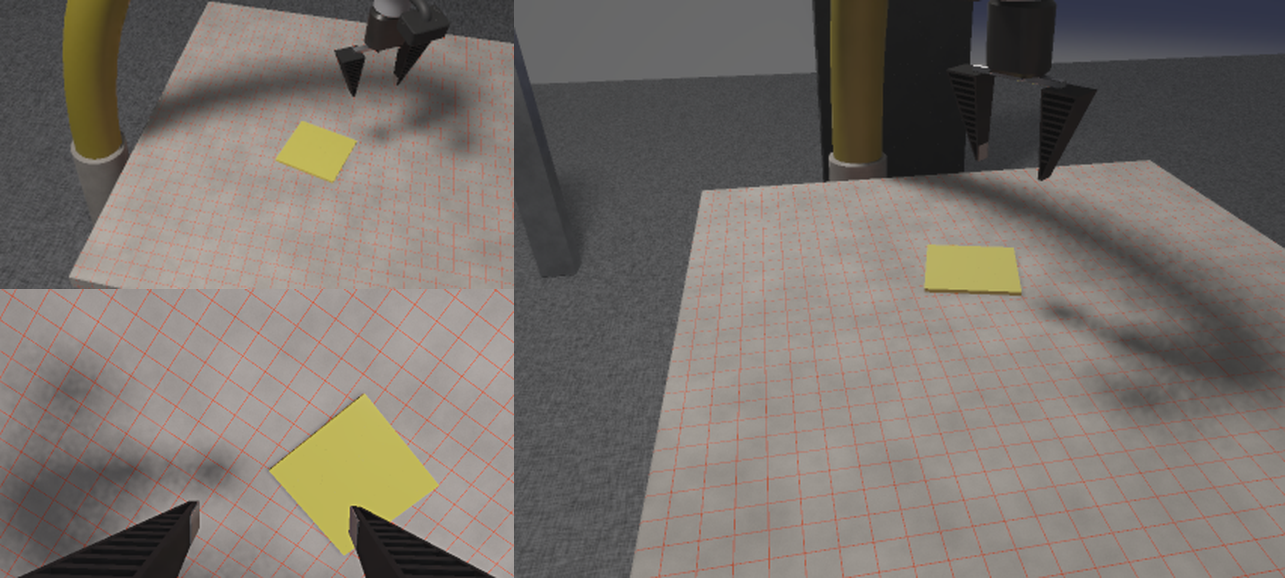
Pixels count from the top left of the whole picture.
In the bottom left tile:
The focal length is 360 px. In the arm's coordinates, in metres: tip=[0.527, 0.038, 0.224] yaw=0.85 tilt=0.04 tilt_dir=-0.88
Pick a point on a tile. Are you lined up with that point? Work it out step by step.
Tile: at (353, 470)
Spot straight below the gripper: (278, 435)
Error right in the picture ≈ 0.066 m
Error up in the picture ≈ -0.028 m
Picture right, in the arm's axes = (cos(yaw), sin(yaw)) = (cos(0.85), sin(0.85)) = (0.660, 0.751)
Picture up, in the arm's axes = (-sin(yaw), cos(yaw)) = (-0.751, 0.660)
Move = error right × picture right + error up × picture up = 0.066 × (0.660, 0.751) + (-0.028) × (-0.751, 0.660) = (0.065, 0.031) m
Goal = tip + move = (0.527, 0.038) + (0.065, 0.031) = (0.592, 0.069) m
Distance to move = √(0.065² + 0.031²) = 0.072 m
Lined up (within 0.02 m)? 0.072 ≥ 0.02, so no
